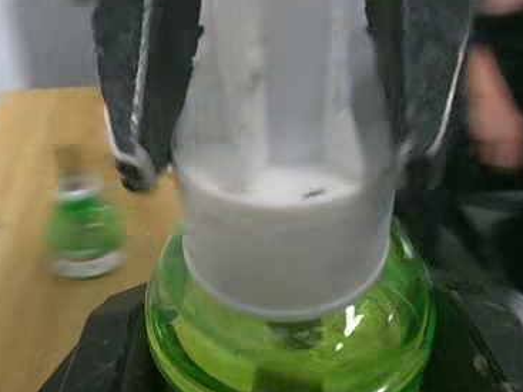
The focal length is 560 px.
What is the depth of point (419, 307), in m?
0.077
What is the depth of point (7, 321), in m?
0.303
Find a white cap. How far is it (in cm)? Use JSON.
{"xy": [287, 176], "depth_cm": 5.9}
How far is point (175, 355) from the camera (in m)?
0.074
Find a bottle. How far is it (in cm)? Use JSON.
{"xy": [84, 225], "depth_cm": 32.0}
